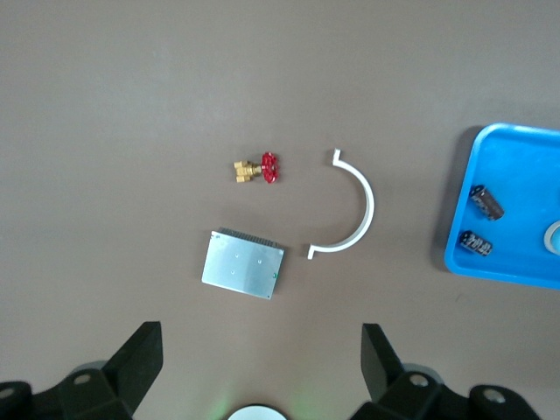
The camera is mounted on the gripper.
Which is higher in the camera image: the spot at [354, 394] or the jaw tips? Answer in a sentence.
In the camera image, the jaw tips appear higher than the spot at [354, 394].
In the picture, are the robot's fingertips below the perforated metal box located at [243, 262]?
Yes.
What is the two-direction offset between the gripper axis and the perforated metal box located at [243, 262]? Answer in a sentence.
It's 6.0 cm to the left and 6.1 cm down in the gripper's frame.
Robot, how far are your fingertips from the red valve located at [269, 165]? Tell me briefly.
My estimate: 42.0 cm.
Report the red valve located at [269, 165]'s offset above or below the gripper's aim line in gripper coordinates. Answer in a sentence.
The up/down offset of the red valve located at [269, 165] from the tool axis, in the gripper's own frame, is 10.6 cm up.
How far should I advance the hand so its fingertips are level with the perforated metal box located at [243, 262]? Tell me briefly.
Roughly 43.2 cm ahead of the tips.
